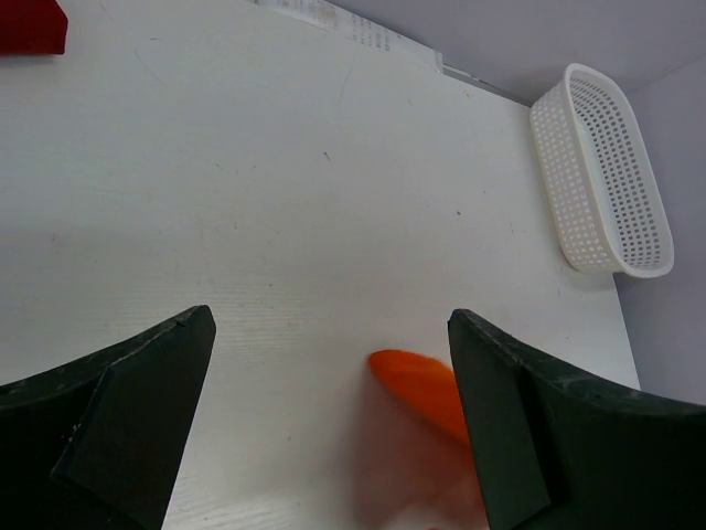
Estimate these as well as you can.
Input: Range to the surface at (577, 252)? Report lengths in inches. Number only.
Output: 26.3
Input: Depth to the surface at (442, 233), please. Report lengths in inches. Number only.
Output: 21.7
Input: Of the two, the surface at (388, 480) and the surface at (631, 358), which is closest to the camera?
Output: surface at (388, 480)
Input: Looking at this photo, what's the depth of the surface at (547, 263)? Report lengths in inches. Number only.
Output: 26.3
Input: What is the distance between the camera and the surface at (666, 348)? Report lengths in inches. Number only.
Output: 29.9
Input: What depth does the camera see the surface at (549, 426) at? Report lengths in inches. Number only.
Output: 3.0
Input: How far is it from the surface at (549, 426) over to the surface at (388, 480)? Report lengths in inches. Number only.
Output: 15.5
